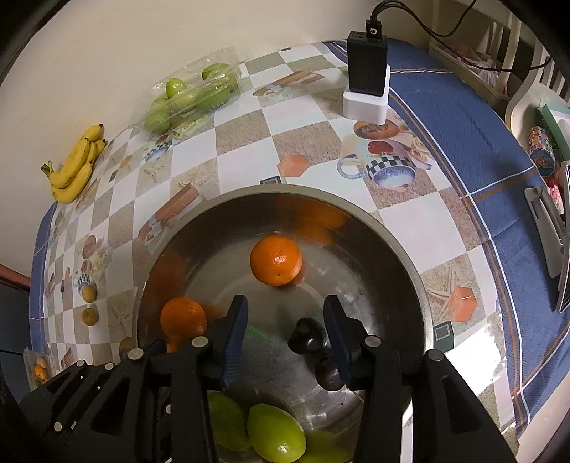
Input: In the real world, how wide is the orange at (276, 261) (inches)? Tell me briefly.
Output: 1.4in
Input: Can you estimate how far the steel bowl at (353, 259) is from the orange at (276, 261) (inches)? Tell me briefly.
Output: Looks like 2.3in.
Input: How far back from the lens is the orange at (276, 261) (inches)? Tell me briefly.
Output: Depth: 5.7in.
